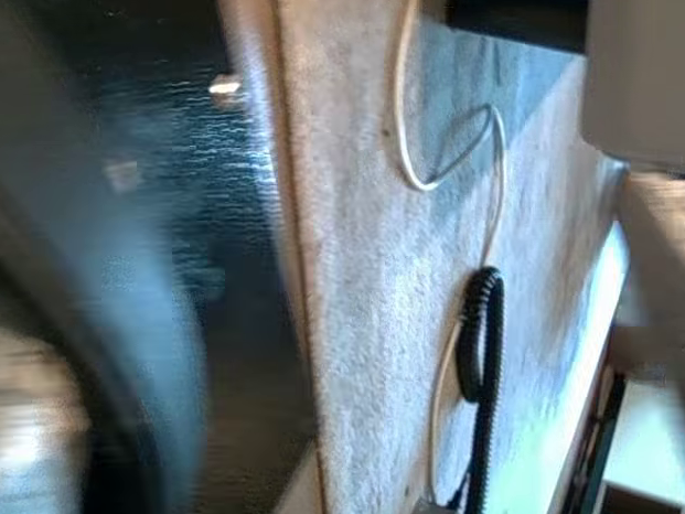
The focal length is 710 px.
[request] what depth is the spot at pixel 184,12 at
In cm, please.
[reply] ~32.3 cm.
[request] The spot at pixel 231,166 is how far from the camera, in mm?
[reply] ~382 mm.
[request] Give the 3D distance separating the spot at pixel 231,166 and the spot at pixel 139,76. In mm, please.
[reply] ~87 mm.
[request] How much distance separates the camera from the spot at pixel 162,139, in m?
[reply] ~0.326 m.
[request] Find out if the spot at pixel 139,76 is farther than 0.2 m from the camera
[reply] Yes.
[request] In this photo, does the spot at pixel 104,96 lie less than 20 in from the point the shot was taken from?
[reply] Yes.
